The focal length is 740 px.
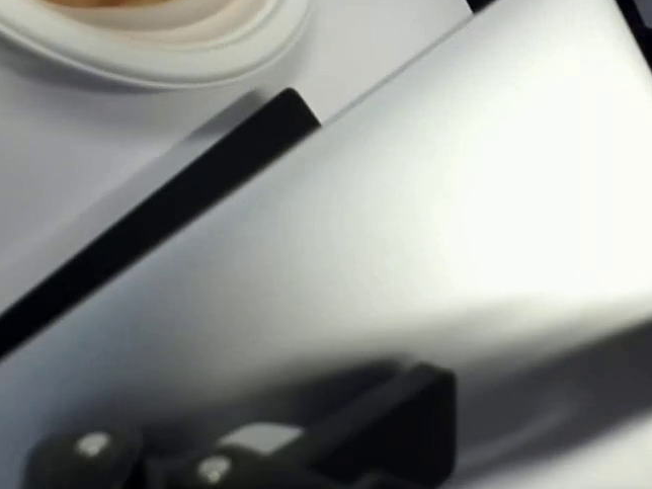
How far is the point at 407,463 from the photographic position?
3.67 inches

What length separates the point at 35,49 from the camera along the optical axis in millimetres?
197

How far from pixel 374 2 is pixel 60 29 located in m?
0.141

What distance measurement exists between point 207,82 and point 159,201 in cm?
3.9

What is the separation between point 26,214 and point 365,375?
10.6 centimetres

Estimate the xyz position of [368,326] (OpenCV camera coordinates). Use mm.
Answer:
(8, 15, 136)

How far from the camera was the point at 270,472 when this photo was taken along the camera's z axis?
102mm

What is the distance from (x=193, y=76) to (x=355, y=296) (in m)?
0.111

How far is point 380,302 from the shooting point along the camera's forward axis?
13.6cm

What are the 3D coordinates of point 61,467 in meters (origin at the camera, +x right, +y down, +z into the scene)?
(-0.034, 0.029, 0.105)

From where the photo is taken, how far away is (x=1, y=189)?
19.4cm

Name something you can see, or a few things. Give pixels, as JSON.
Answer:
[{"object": "laptop lid", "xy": [501, 185]}]

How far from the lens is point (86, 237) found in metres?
0.205

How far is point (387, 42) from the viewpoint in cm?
30.4

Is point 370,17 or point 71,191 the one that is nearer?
point 71,191

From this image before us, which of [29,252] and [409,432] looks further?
[29,252]

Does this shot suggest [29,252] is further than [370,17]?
No

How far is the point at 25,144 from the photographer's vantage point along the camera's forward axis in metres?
0.200
